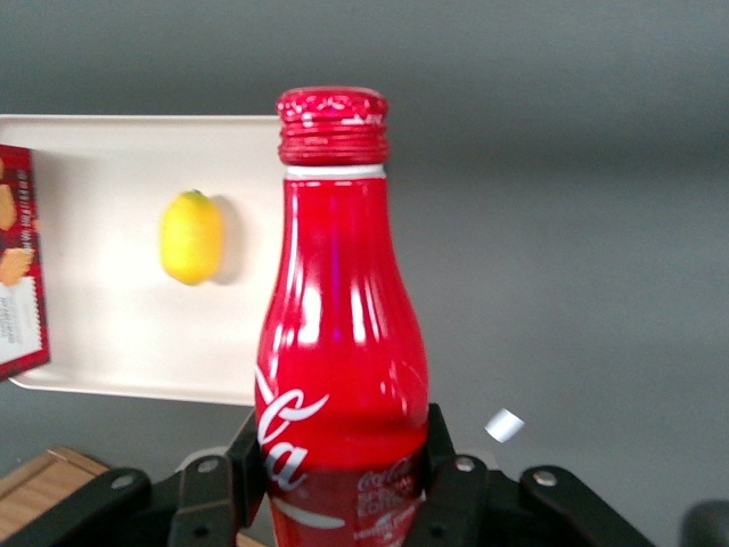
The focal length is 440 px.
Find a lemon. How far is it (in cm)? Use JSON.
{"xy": [190, 238], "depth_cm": 35.2}
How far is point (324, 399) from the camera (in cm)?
11.6
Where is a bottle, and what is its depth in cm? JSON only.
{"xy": [343, 367], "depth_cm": 11.5}
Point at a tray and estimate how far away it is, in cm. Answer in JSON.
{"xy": [134, 333], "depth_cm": 42.4}
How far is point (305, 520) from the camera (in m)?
0.126
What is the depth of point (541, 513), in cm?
9.2
